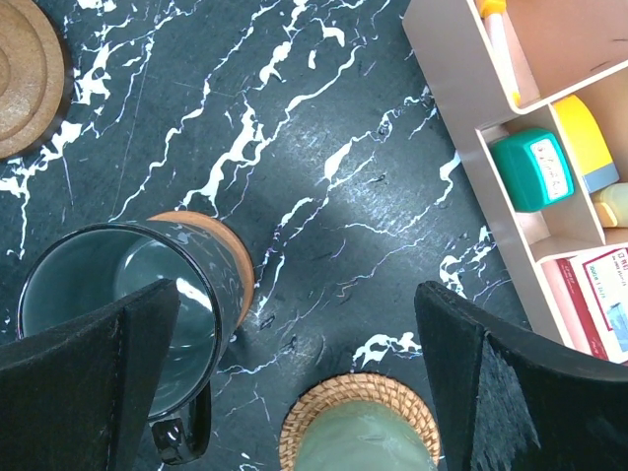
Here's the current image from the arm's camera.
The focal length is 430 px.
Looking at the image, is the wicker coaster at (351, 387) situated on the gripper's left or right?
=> Right.
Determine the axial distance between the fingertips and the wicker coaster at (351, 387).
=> Approx. 22 mm.
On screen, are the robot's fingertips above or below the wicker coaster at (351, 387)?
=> Above.
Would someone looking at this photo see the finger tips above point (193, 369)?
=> Yes.
